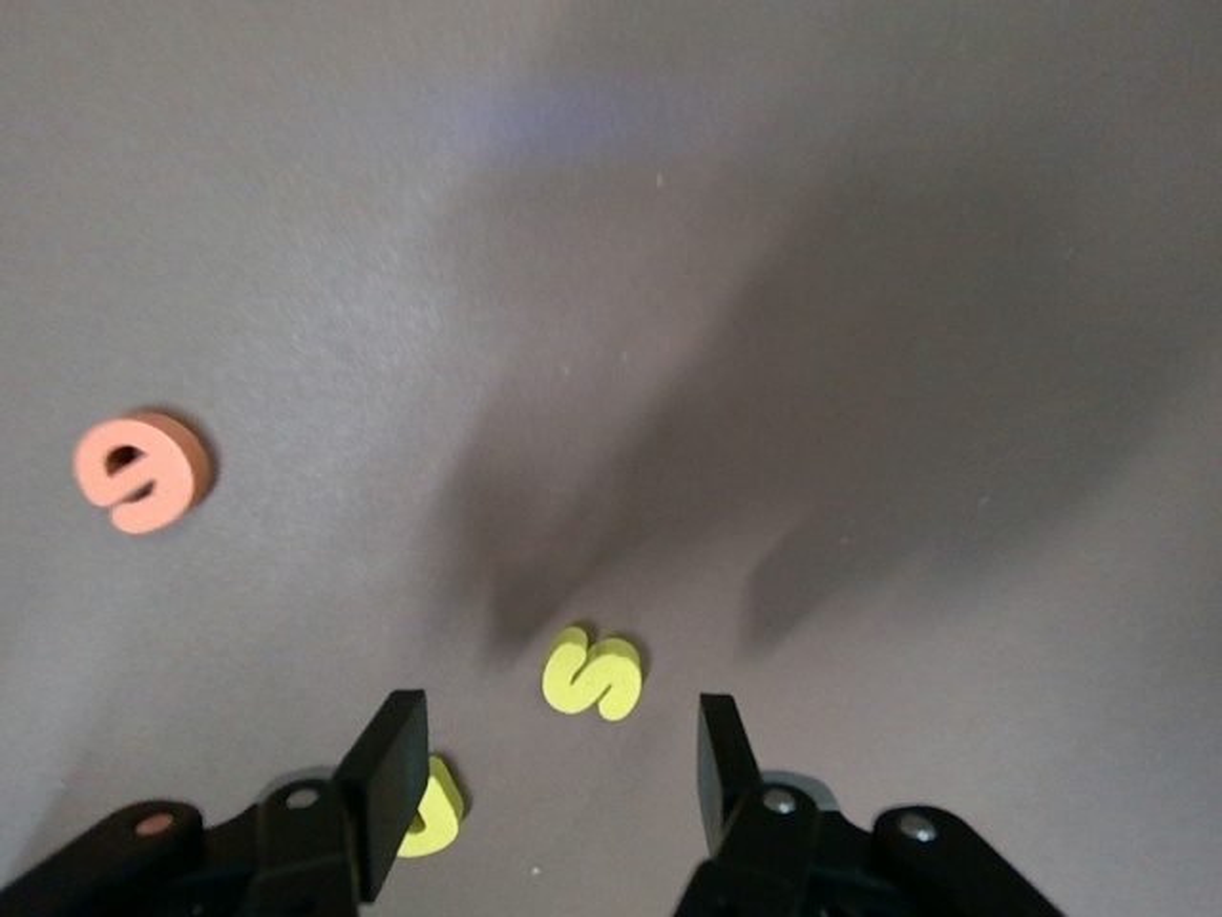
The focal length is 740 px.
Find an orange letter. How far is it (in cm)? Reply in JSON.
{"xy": [142, 469], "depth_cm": 16.4}
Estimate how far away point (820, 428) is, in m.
0.174
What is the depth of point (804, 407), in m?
0.172
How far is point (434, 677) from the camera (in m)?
0.190
